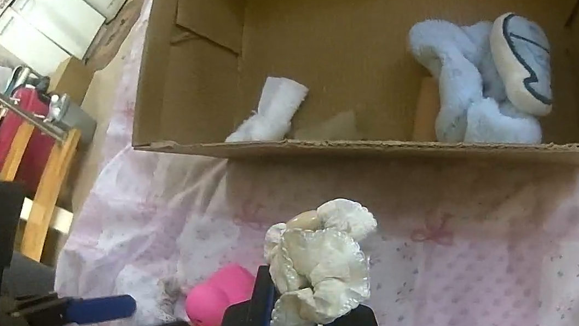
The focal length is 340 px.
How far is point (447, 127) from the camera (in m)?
0.174
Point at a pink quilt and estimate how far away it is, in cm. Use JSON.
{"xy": [549, 279], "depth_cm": 14.1}
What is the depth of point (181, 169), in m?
0.290
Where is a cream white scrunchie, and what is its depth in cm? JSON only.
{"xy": [322, 268], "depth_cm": 9.4}
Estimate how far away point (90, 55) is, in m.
2.122
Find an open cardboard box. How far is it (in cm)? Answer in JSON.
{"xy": [412, 147], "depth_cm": 12.8}
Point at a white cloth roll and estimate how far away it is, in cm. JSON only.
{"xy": [275, 109], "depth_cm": 24.9}
